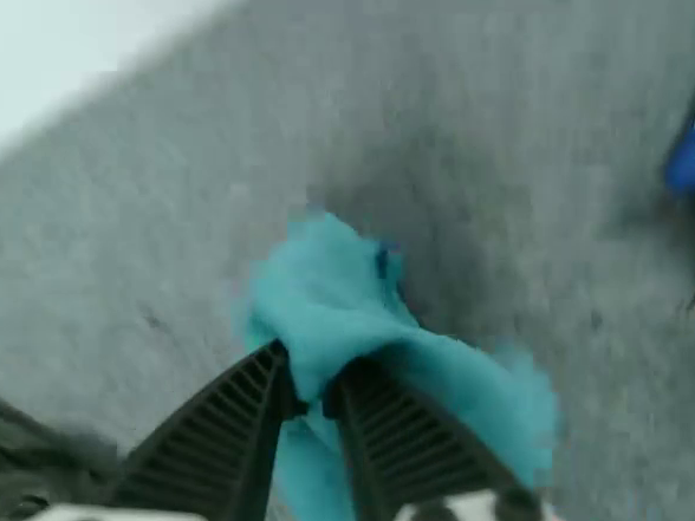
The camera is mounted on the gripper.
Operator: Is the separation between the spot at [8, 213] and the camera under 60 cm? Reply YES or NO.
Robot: YES
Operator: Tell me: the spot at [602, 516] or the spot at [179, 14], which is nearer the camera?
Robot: spot at [602, 516]
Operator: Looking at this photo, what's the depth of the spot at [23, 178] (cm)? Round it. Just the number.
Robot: 38
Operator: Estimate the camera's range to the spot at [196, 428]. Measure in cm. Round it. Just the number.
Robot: 10
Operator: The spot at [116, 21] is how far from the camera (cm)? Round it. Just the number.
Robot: 36
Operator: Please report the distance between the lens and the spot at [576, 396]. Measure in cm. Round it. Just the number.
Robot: 29
